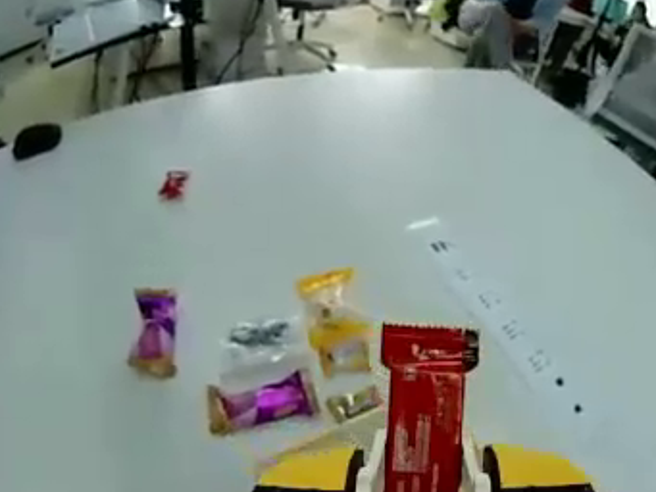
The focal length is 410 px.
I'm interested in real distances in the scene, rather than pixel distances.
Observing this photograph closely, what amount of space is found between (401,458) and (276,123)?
556 millimetres

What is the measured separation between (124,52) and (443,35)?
3018 mm

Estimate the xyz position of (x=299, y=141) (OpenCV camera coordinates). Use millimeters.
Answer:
(-45, -149, 574)

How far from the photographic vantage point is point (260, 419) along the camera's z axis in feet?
0.96

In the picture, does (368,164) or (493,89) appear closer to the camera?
(368,164)

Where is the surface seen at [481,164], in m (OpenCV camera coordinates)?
(0.230, -0.127, 0.580)

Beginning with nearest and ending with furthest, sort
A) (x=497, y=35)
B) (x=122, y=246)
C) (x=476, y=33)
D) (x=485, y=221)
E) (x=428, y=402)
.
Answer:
(x=428, y=402), (x=122, y=246), (x=485, y=221), (x=497, y=35), (x=476, y=33)

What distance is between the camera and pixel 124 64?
1.72 metres

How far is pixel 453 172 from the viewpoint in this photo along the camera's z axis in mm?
556

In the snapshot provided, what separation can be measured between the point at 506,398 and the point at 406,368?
23.2 centimetres

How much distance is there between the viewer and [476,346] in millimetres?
144

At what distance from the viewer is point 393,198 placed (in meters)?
0.50

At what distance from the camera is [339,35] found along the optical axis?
3.28 m

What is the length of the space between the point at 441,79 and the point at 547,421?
735 mm

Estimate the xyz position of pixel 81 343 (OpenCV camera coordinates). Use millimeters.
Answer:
(-237, 85, 326)

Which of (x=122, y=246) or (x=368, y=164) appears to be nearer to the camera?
(x=122, y=246)

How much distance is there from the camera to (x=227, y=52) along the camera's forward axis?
2.28 m

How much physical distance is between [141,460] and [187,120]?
0.50 m

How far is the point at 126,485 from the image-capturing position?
9.69 inches

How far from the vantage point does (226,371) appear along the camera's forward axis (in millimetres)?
317

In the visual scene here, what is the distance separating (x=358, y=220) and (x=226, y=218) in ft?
0.50

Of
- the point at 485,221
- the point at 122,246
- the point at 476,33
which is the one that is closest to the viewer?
the point at 122,246
